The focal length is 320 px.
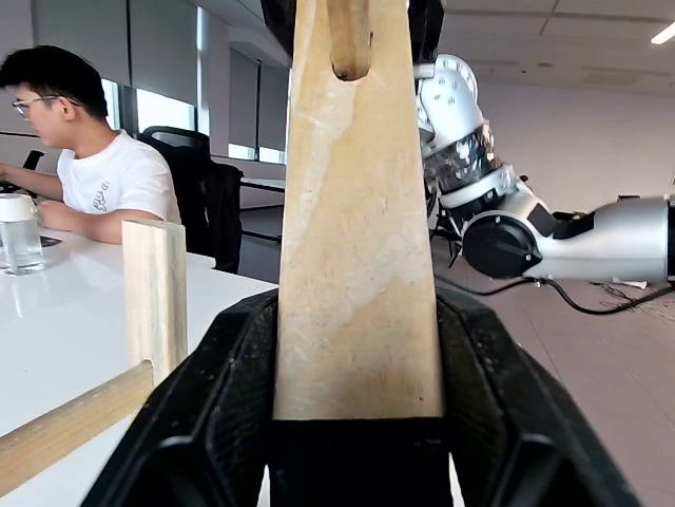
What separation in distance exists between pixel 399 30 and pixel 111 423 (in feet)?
0.81

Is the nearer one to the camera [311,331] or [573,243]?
[311,331]

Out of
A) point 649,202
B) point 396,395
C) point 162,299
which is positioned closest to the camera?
point 396,395

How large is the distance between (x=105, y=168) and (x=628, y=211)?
3.903 ft

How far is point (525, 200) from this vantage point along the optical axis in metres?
0.30

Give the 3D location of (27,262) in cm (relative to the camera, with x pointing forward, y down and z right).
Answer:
(63.5, -2.3, -64.1)

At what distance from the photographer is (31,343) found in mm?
431

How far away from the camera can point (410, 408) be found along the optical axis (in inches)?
2.65

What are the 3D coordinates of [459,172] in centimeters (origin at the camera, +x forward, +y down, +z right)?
(29.1, -9.2, 10.0)

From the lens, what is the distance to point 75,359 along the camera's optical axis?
41.4cm

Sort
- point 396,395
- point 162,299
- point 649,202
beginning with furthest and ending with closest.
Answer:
point 649,202
point 162,299
point 396,395

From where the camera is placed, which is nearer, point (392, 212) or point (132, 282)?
point (392, 212)

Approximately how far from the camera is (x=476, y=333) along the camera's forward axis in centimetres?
6.1

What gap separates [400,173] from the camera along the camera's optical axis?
0.08 metres

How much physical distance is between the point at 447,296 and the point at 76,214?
3.772 feet

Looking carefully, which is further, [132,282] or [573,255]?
[573,255]

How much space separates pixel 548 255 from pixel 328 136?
11.35 inches

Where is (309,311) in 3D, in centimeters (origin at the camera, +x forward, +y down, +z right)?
(7.4, 0.9, -0.9)

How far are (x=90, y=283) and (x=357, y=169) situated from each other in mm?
758

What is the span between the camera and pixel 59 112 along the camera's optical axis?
830 millimetres

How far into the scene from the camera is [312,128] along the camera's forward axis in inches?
3.26

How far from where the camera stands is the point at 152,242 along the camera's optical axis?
0.693ft

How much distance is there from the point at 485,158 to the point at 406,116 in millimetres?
239
